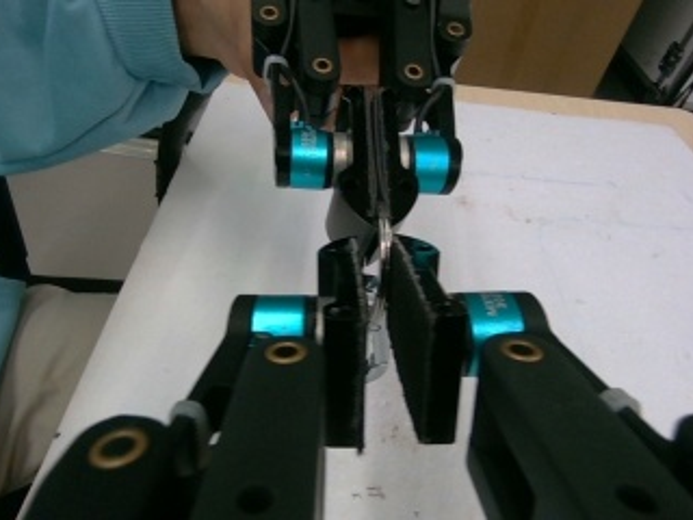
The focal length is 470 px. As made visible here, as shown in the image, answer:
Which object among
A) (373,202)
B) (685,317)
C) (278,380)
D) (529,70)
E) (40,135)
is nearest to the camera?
(278,380)

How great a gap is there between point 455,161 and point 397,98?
2.5cm

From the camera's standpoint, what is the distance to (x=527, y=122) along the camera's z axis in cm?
51.1

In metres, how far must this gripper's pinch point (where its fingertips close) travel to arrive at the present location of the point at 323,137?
0.039

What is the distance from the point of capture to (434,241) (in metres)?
0.361

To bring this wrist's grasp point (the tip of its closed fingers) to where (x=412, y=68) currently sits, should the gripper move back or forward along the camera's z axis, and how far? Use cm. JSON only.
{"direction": "forward", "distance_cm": 2.0}

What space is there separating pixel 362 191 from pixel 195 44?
0.172 m

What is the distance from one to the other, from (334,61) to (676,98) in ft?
4.289

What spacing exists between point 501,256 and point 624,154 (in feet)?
0.758

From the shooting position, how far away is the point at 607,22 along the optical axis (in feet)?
5.485

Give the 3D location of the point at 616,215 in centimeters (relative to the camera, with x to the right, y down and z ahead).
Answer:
(23.0, -3.8, 41.1)

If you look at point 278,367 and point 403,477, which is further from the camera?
point 403,477

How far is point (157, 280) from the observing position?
305 millimetres

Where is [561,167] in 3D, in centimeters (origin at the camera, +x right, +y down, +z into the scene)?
(20.4, -8.7, 45.4)

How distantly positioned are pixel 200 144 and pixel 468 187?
242mm

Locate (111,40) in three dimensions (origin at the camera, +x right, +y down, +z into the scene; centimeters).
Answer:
(-12.5, -11.7, 24.3)

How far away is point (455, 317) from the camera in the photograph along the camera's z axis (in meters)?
0.074

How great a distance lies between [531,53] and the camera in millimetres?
1775

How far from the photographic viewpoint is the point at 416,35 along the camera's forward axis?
137mm

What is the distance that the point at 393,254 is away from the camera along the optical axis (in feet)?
0.333

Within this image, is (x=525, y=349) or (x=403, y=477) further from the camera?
(x=403, y=477)

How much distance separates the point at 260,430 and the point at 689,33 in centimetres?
230.2

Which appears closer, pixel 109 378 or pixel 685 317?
pixel 109 378

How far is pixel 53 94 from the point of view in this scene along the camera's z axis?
0.262 metres

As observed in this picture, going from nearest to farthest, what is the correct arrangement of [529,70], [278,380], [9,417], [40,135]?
[278,380]
[40,135]
[9,417]
[529,70]

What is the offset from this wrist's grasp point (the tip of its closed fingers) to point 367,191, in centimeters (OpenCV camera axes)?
(0.1, -2.3, 0.2)

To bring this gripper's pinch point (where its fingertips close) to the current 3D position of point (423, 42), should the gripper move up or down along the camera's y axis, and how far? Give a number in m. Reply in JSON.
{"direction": "up", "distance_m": 0.069}
